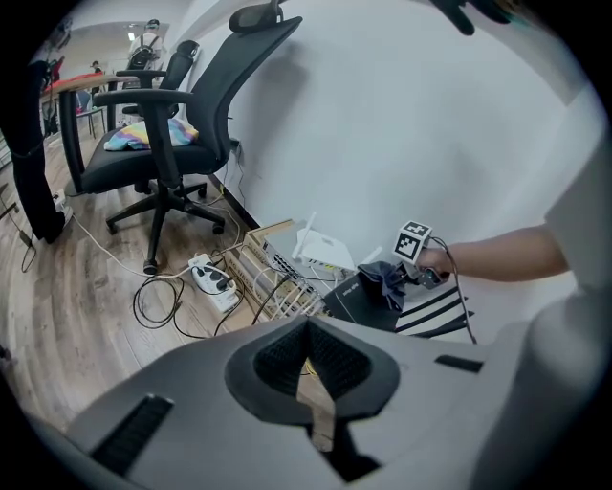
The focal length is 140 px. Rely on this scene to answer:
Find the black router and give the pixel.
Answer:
(359, 300)

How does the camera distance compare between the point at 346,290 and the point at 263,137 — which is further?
the point at 263,137

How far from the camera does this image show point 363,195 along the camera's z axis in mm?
442

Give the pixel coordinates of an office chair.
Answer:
(183, 125)

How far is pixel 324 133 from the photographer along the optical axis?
0.431 metres

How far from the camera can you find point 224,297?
17.17 inches

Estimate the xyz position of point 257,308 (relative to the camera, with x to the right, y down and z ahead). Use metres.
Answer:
(-0.172, 0.232, 0.484)

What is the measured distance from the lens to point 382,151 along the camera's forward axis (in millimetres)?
357

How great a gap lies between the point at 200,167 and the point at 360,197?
1.934ft

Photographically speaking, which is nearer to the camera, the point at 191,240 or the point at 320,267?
the point at 320,267

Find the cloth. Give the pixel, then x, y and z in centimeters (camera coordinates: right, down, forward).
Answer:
(387, 280), at (23.3, 10.3, 37.1)

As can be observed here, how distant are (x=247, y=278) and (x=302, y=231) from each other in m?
0.240

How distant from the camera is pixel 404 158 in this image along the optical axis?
12.96 inches

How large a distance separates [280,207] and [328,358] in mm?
659

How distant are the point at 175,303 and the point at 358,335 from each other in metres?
0.701

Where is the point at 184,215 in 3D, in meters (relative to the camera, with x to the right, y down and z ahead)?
(-0.737, -0.176, 0.722)

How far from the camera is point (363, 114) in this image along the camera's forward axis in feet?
1.102

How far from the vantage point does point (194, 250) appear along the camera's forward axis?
630 millimetres

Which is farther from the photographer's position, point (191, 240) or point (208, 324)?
point (191, 240)

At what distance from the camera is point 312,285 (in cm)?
34.6
